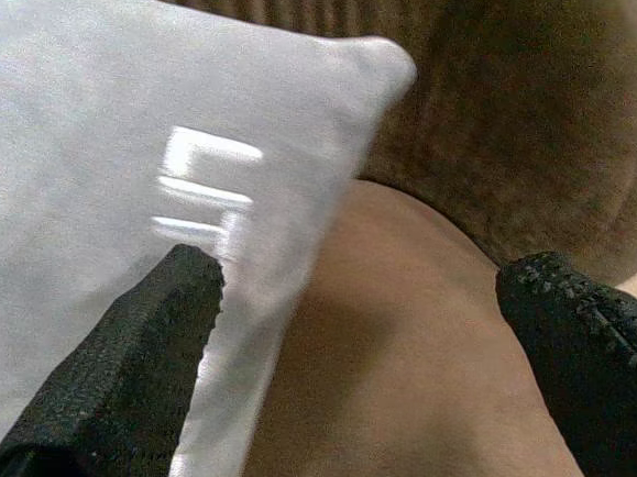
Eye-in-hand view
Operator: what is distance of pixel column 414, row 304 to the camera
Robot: Close to 0.486 m.
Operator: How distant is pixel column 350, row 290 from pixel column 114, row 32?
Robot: About 0.381 m.
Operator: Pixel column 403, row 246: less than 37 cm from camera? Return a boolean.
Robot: False
